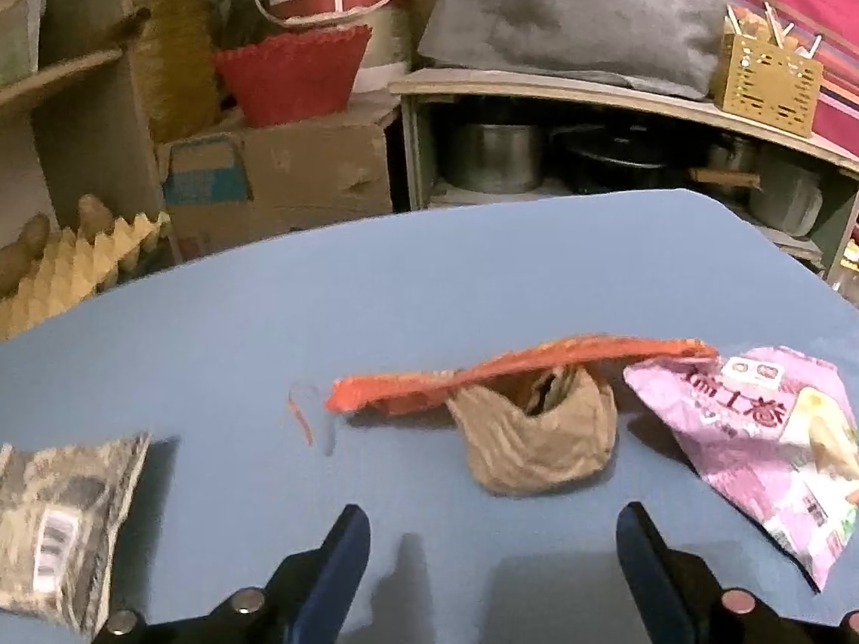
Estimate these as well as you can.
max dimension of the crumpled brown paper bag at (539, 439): 52 mm
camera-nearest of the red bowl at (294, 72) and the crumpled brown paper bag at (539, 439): the crumpled brown paper bag
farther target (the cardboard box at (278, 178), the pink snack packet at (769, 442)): the cardboard box
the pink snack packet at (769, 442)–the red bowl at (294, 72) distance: 629 mm
